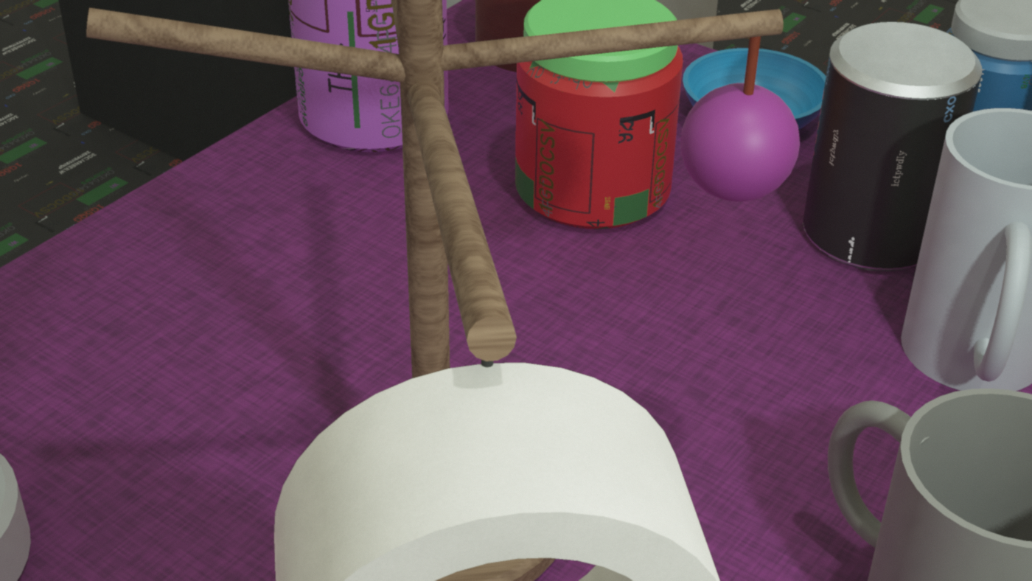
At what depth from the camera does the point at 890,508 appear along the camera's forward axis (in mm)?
527

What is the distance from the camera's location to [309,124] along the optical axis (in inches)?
33.56

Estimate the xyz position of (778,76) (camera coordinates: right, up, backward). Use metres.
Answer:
(0.161, 0.131, -0.899)

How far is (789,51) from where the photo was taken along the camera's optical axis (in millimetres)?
2866

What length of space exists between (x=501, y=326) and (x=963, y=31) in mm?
502

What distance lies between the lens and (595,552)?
0.31 m

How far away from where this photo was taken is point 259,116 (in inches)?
94.75

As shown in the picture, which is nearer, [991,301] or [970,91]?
[991,301]

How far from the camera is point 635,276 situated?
0.76 m

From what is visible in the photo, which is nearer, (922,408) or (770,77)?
(922,408)

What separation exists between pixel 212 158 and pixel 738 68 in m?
0.32

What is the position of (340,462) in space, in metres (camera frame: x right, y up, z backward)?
(-0.040, -0.039, -0.331)

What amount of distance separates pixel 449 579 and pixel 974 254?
273 millimetres

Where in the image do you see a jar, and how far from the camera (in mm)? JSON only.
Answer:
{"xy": [597, 119], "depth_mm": 743}

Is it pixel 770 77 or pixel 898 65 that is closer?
pixel 898 65

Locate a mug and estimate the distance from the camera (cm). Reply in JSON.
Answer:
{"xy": [960, 472], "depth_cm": 56.4}

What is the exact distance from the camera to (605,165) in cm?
76.0

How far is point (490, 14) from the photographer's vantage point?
3.000 feet

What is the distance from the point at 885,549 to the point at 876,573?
16mm
